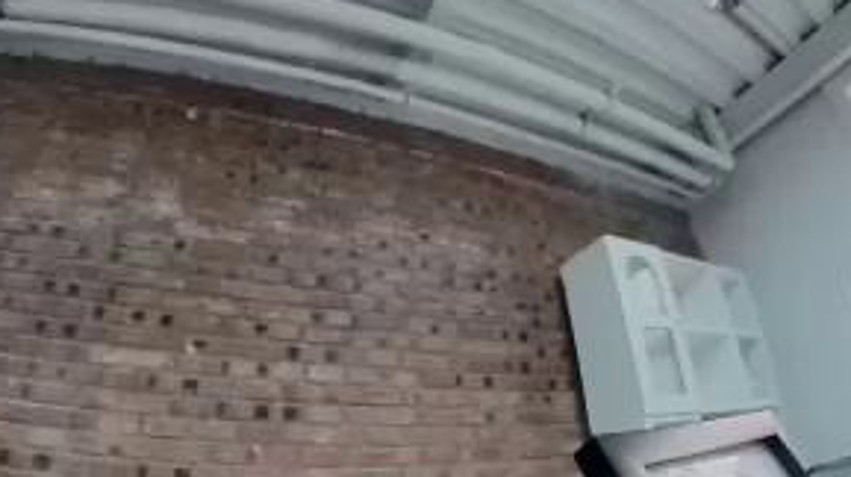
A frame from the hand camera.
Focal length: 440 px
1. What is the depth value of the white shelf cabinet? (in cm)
139.5 centimetres
